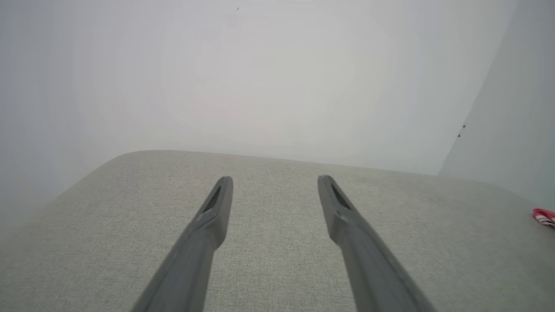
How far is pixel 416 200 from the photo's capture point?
1.361ft

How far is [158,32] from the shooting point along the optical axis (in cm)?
56.7

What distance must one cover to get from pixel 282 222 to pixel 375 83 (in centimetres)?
55.4

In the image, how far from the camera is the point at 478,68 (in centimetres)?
67.1

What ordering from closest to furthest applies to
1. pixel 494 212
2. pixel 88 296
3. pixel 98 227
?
pixel 88 296 < pixel 98 227 < pixel 494 212

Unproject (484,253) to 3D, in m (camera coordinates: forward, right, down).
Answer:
(0.307, 0.312, 0.161)

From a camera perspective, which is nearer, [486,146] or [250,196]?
[250,196]

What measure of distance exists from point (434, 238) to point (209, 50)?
655 millimetres

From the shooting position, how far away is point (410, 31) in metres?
0.61

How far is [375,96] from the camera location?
68.4cm

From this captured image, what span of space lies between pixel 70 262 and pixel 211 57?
0.54 m

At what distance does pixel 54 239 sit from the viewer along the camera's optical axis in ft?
0.86

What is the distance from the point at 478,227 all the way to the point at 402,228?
0.16m

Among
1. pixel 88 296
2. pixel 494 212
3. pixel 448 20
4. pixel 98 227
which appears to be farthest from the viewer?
pixel 448 20

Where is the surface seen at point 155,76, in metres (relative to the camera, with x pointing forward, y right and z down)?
(0.616, -0.351, -0.206)

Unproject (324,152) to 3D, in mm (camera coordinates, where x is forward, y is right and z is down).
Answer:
(750, 165, 17)

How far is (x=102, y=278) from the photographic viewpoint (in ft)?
0.72

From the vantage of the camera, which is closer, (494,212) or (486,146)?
(494,212)

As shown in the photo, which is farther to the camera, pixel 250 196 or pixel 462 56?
pixel 462 56

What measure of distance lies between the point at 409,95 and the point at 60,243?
0.88 m

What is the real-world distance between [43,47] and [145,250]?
0.69m

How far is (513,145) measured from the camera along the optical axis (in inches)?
23.72

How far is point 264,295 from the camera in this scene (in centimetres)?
22.4
